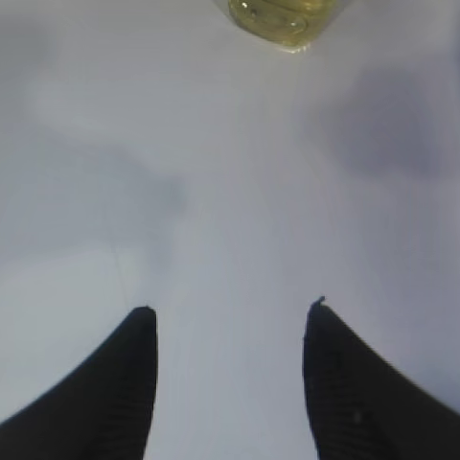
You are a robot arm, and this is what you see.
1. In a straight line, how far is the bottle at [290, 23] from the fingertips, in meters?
About 0.22 meters
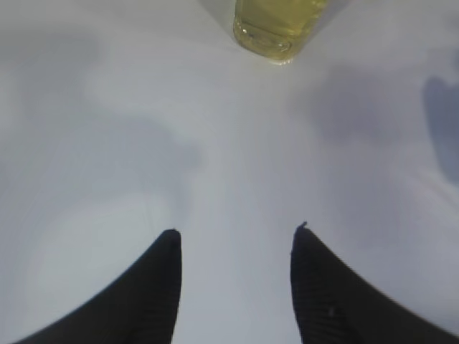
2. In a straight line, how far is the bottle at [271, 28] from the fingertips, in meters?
About 0.21 meters
